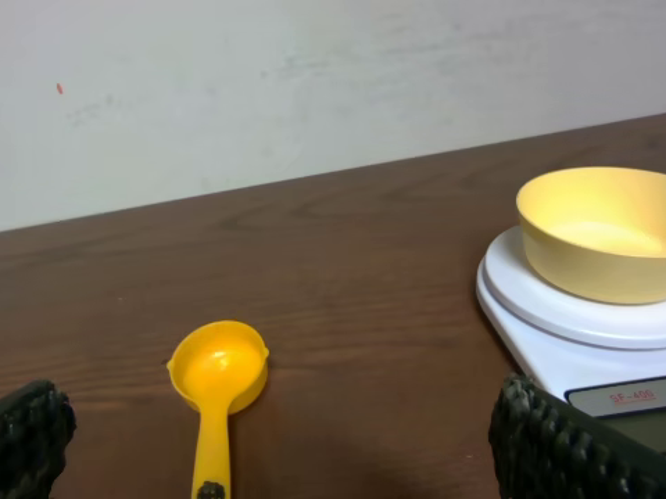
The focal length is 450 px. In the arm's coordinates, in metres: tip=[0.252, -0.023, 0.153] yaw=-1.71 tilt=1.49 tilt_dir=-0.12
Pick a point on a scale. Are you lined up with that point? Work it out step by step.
Scale: at (629, 359)
Spot straight below the gripper: below the image
Offset right in the image: about 0.181 m
Offset up in the image: about 0.124 m
Image right, in the arm's axes = (cos(yaw), sin(yaw)) = (cos(-1.71), sin(-1.71)) = (-0.139, -0.990)
Image up, in the arm's axes = (-sin(yaw), cos(yaw)) = (0.990, -0.139)
Move = offset right * image right + offset up * image up = 0.181 * (-0.139, -0.990) + 0.124 * (0.990, -0.139) = (0.098, -0.196) m
Target = tip + move = (0.252, -0.023) + (0.098, -0.196) = (0.350, -0.219) m
Distance to move = sqrt(0.098^2 + (-0.196)^2) = 0.219 m
Lined up (within 0.02 m)? 0.219 >= 0.02, so no
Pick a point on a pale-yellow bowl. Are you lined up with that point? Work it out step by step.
Pale-yellow bowl: at (622, 223)
Spot straight below the gripper: below the image
Offset right in the image: about 0.233 m
Offset up in the image: about 0.226 m
Image right, in the arm's axes = (cos(yaw), sin(yaw)) = (cos(-1.71), sin(-1.71)) = (-0.139, -0.990)
Image up, in the arm's axes = (-sin(yaw), cos(yaw)) = (0.990, -0.139)
Move = offset right * image right + offset up * image up = 0.233 * (-0.139, -0.990) + 0.226 * (0.990, -0.139) = (0.191, -0.262) m
Target = tip + move = (0.252, -0.023) + (0.191, -0.262) = (0.443, -0.285) m
Distance to move = sqrt(0.191^2 + (-0.262)^2) = 0.324 m
Lined up (within 0.02 m)? 0.324 >= 0.02, so no
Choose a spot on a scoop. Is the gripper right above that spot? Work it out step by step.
Scoop: at (218, 368)
Spot straight below the gripper: below the image
Offset right in the image: about -0.068 m
Offset up in the image: about 0.163 m
Image right, in the arm's axes = (cos(yaw), sin(yaw)) = (cos(-1.71), sin(-1.71)) = (-0.139, -0.990)
Image up, in the arm's axes = (-sin(yaw), cos(yaw)) = (0.990, -0.139)
Move = offset right * image right + offset up * image up = -0.068 * (-0.139, -0.990) + 0.163 * (0.990, -0.139) = (0.171, 0.045) m
Target = tip + move = (0.252, -0.023) + (0.171, 0.045) = (0.423, 0.022) m
Distance to move = sqrt(0.171^2 + 0.045^2) = 0.177 m
Lined up (within 0.02 m)? 0.177 >= 0.02, so no
